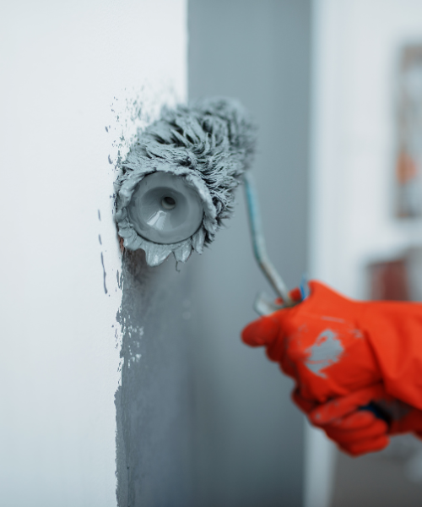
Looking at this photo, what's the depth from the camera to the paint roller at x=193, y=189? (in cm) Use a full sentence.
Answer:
The paint roller at x=193, y=189 lies at roughly 31.7 centimetres from the camera.
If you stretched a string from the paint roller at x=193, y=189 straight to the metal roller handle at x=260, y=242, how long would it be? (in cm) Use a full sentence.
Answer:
A string stretched from the paint roller at x=193, y=189 to the metal roller handle at x=260, y=242 would measure 13.5 centimetres.
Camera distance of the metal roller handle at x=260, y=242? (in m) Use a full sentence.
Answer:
In this image, the depth of the metal roller handle at x=260, y=242 is roughly 0.438 metres.
